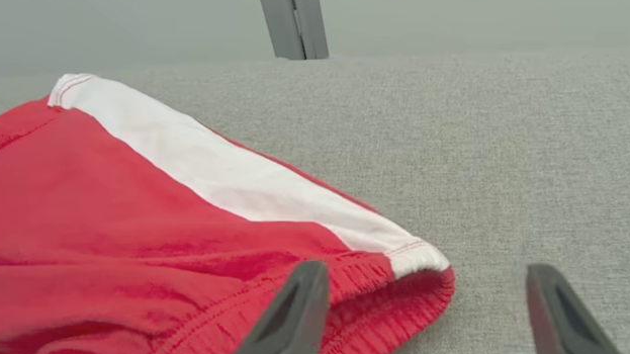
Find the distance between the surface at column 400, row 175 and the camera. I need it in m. The estimated depth of the surface at column 400, row 175 from the camera is 0.256 m.
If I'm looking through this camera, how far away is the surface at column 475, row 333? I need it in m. The surface at column 475, row 333 appears at a camera distance of 0.176 m.
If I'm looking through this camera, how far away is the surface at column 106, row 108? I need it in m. From where the picture was taken, the surface at column 106, row 108 is about 0.324 m away.
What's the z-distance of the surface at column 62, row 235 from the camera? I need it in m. Relative to the camera, the surface at column 62, row 235 sits at a depth of 0.236 m.
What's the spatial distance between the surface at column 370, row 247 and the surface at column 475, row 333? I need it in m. The distance of the surface at column 370, row 247 from the surface at column 475, row 333 is about 0.052 m.
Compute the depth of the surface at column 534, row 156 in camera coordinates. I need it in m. The surface at column 534, row 156 appears at a camera distance of 0.252 m.
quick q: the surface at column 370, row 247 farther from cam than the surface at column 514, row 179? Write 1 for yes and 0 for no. 0
